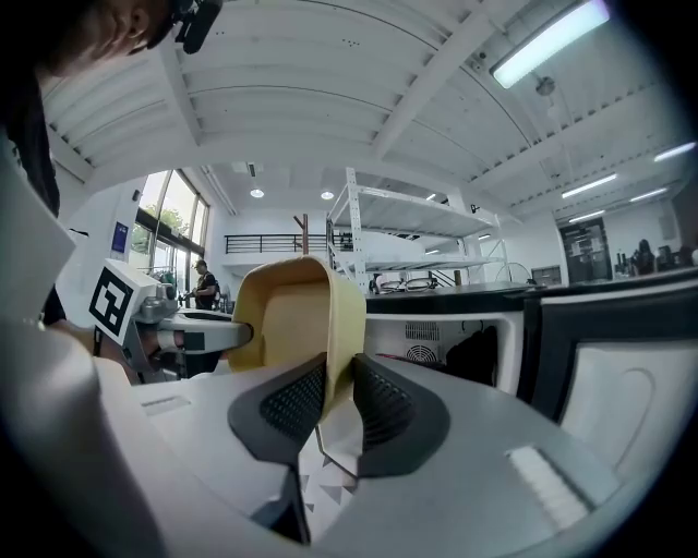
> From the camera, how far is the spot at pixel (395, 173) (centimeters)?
Around 182.1 cm.
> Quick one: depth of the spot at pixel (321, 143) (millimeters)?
Roughly 1465 mm.
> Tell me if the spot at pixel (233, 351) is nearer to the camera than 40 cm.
Yep
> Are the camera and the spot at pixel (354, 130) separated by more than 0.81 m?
Yep
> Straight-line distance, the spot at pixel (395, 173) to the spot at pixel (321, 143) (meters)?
That's roughly 0.952 m.
